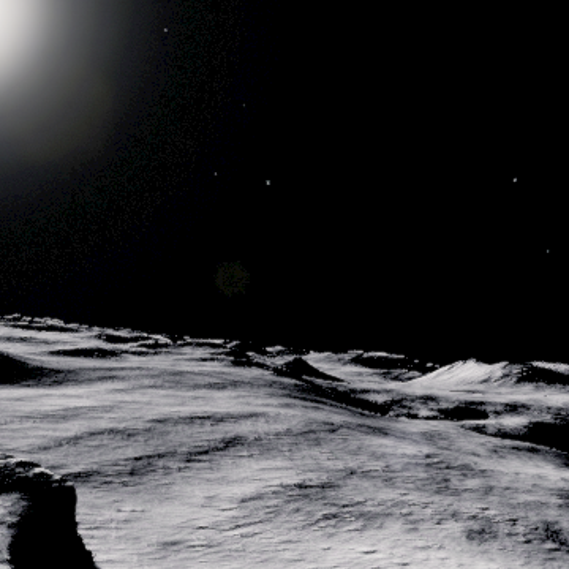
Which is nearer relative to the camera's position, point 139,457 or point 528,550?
point 528,550

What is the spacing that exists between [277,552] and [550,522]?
92.9 ft

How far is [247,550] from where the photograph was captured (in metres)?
32.7

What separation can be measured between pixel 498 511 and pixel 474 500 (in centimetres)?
333

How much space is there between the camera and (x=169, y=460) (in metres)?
58.6

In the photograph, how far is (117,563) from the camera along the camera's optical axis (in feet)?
97.7

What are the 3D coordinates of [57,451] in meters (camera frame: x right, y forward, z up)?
(-27.14, 59.61, -20.74)

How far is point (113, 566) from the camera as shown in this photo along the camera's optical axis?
1146 inches

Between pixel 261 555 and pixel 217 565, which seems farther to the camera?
pixel 261 555

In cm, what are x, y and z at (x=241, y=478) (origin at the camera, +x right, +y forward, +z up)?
(-470, 5293, -2172)

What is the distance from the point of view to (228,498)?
4609 centimetres

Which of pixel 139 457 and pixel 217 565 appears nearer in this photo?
pixel 217 565

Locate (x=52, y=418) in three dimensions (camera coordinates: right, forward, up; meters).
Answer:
(-36.43, 79.22, -22.11)

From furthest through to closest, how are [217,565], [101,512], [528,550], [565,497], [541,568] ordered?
1. [565,497]
2. [101,512]
3. [528,550]
4. [541,568]
5. [217,565]

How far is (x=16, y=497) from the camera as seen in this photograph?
32.0 m

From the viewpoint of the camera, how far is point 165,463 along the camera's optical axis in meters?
57.2

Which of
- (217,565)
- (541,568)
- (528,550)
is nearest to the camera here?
(217,565)

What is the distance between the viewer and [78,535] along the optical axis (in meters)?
36.0

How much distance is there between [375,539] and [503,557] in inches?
360

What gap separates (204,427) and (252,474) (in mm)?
24609

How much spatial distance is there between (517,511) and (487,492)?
5.94 metres

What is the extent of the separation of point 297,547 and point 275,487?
16763mm

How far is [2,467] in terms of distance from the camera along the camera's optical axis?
36187 millimetres
